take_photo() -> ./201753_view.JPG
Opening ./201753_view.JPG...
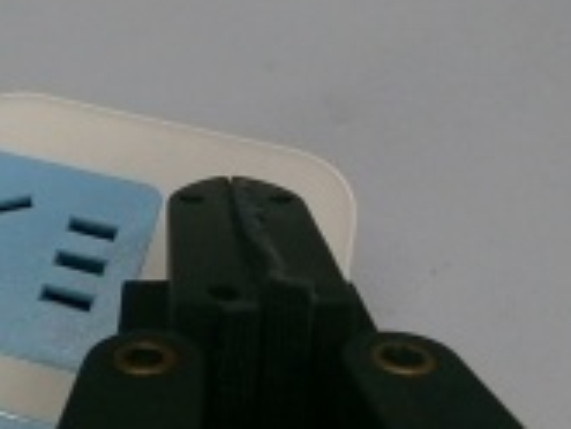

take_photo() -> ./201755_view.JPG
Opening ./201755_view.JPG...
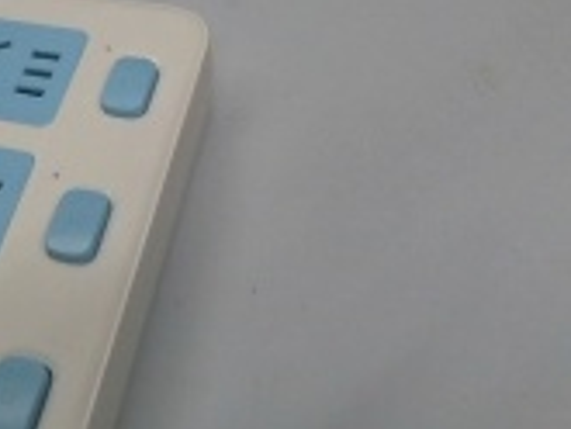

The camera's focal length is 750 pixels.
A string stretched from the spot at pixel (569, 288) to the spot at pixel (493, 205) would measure 0.03 m.
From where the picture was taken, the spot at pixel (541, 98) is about 0.23 m away.
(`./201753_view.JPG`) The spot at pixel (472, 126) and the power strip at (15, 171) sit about 0.10 m from each other.
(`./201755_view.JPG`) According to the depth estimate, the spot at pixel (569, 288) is 0.20 m from the camera.
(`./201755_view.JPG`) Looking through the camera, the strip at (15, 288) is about 0.15 m away.
